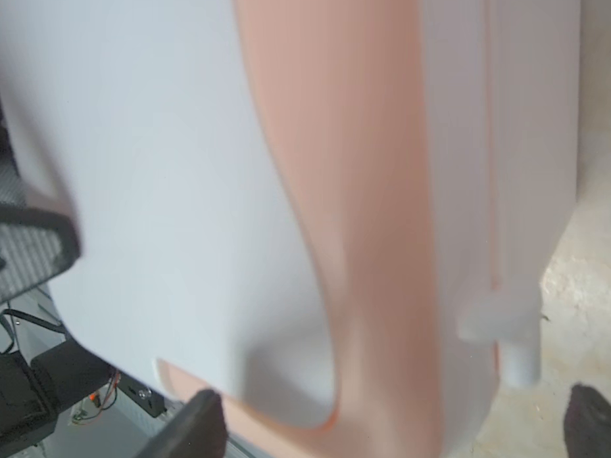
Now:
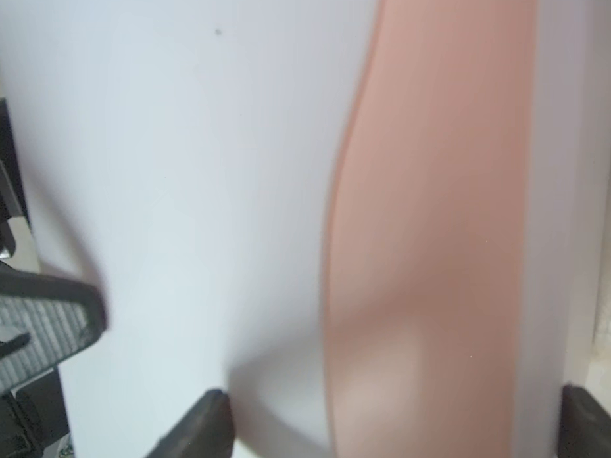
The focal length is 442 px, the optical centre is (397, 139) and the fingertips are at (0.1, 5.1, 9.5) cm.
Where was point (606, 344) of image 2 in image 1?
[608, 360]
